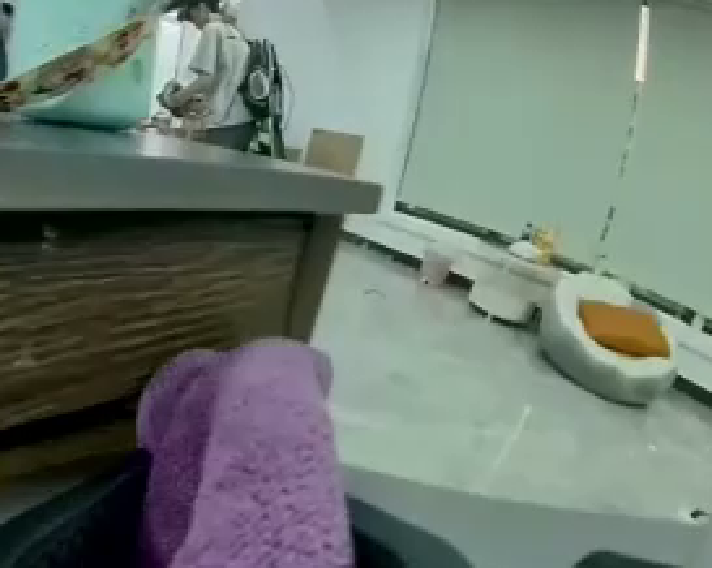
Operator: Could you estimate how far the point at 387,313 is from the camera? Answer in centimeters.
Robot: 230.1 cm
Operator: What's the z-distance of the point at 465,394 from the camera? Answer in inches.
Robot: 66.9 in
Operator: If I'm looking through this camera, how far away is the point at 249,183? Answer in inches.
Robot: 3.7 in
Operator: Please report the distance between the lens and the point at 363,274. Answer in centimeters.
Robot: 289.4 cm
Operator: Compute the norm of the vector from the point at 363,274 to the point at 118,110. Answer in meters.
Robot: 2.755 m
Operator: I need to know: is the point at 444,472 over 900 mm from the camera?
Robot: yes
